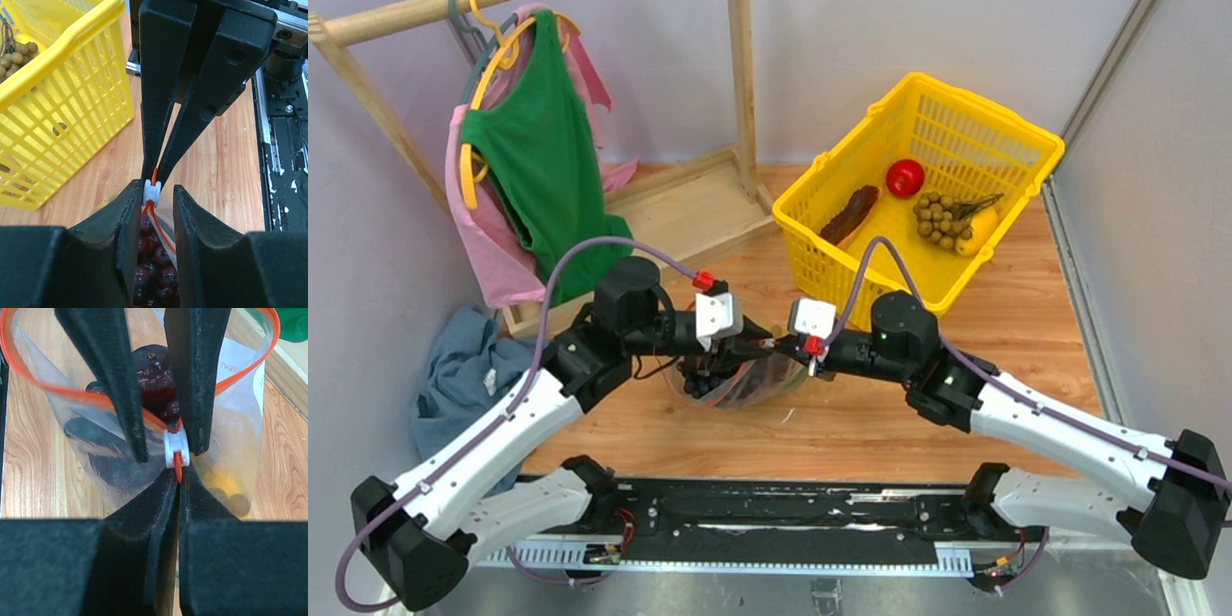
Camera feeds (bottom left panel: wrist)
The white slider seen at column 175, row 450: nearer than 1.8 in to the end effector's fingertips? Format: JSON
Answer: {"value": true}
